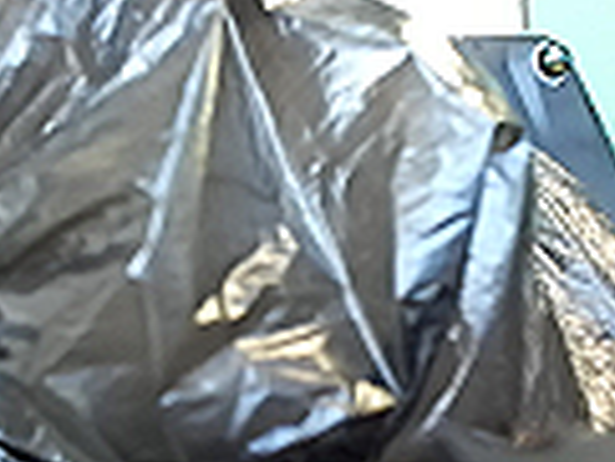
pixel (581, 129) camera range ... 611 millimetres.
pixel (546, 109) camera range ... 599 millimetres.
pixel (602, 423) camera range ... 143 millimetres.
